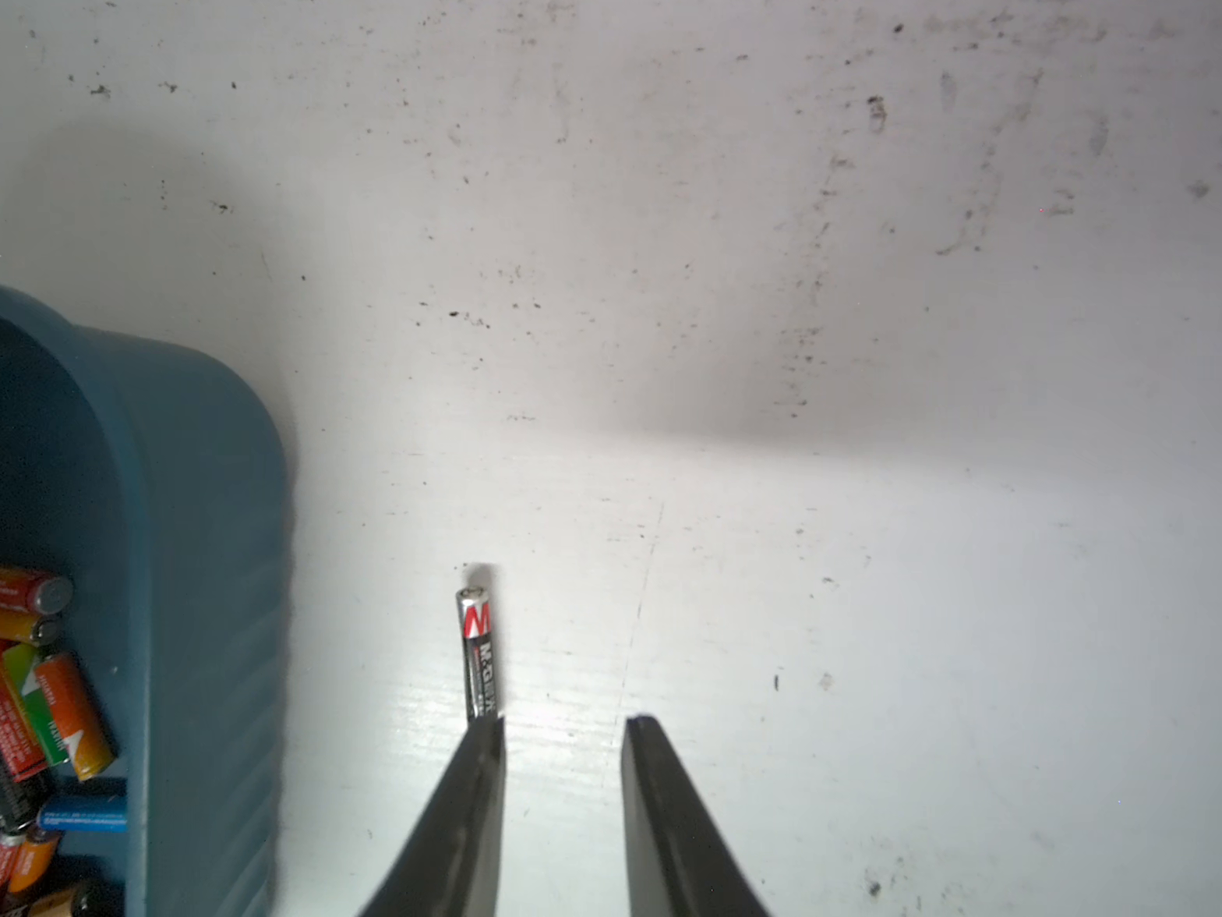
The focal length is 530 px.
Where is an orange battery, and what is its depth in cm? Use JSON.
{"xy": [73, 713], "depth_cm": 18.9}
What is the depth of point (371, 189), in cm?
16.3
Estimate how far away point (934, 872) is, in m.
0.158
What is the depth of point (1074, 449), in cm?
14.2
